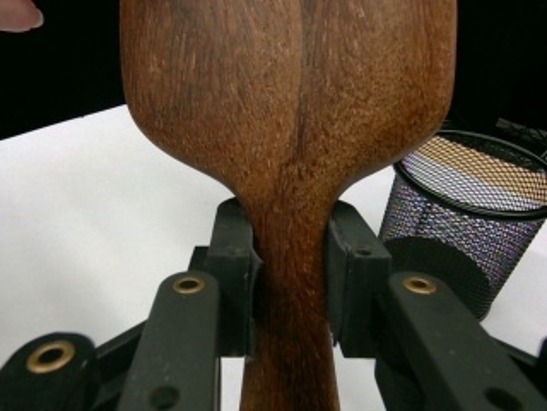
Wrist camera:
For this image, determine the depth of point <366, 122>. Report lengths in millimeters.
75 mm
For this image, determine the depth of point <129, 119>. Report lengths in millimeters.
464 mm
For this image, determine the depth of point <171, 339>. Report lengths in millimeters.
53 mm
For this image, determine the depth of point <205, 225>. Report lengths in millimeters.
312 mm
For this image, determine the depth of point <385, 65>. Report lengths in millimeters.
72 mm
